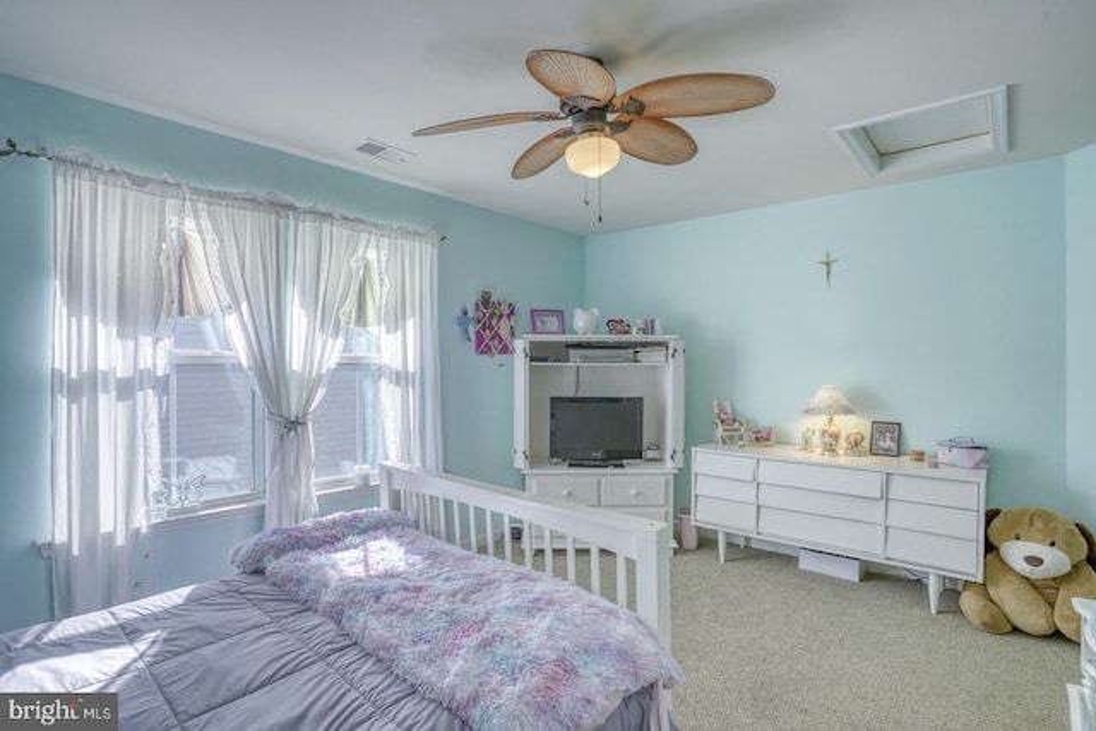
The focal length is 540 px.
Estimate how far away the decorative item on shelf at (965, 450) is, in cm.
286.7
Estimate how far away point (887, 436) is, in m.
3.277
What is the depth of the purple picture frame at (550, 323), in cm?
413.1
